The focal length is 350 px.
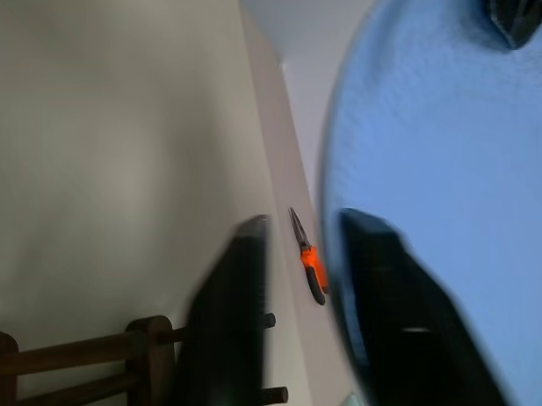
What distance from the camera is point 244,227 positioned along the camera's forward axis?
89mm

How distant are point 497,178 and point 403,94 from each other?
0.06 meters

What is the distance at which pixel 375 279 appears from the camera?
0.07m

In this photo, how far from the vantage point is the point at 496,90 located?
15.0 centimetres

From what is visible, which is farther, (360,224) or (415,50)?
(415,50)

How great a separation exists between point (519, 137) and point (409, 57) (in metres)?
0.07

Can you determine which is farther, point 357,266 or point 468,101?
point 468,101

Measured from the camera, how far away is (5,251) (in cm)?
16.1

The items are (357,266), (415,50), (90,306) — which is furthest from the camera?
(90,306)

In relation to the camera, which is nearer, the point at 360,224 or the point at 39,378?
the point at 360,224

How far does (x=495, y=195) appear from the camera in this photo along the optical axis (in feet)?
0.48

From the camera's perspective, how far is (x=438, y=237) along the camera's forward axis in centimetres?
12.8

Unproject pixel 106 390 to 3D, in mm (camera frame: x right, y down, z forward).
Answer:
(-88, 100, 181)

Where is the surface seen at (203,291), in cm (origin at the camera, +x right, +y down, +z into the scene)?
(-1.4, 1.8, 7.1)

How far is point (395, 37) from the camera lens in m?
0.12

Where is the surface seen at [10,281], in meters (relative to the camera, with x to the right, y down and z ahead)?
(-0.122, 0.037, 0.160)

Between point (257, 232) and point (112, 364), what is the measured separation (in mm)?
167

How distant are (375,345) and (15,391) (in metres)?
0.15

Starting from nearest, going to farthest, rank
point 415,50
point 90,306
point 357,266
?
point 357,266 < point 415,50 < point 90,306

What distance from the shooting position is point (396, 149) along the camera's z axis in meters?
0.12

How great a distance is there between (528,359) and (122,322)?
0.21 metres

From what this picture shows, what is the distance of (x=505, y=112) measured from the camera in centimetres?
15.3
